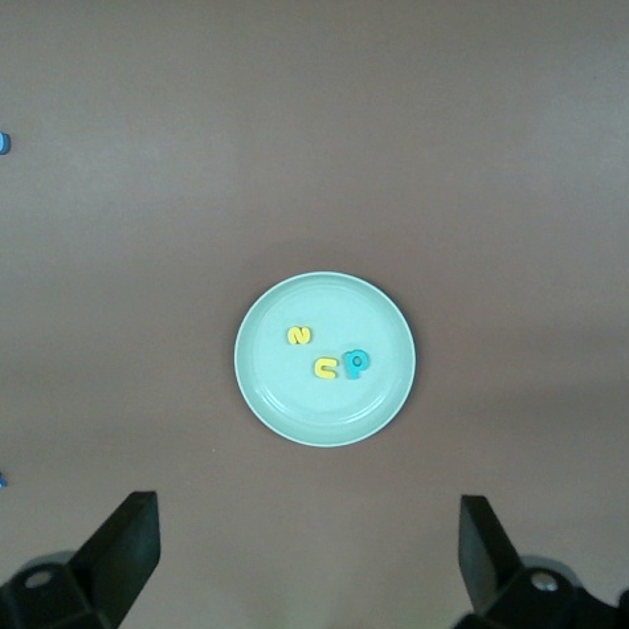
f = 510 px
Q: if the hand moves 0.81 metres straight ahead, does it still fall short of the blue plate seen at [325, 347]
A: No
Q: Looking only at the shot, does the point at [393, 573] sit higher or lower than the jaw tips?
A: Lower
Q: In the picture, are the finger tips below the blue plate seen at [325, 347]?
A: Yes
